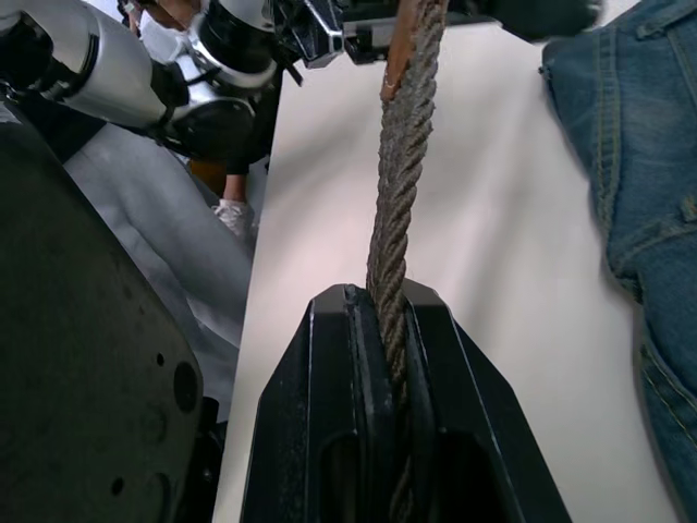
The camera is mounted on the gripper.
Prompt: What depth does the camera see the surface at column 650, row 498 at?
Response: The surface at column 650, row 498 sits about 0.146 metres away.

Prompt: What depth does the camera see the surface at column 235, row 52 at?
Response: The surface at column 235, row 52 sits about 0.314 metres away.

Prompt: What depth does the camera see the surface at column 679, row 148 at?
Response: The surface at column 679, row 148 sits about 0.211 metres away.

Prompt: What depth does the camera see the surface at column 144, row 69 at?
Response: The surface at column 144, row 69 sits about 0.288 metres away.

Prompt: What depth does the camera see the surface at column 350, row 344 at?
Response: The surface at column 350, row 344 sits about 0.066 metres away.

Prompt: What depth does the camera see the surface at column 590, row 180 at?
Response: The surface at column 590, row 180 sits about 0.234 metres away.

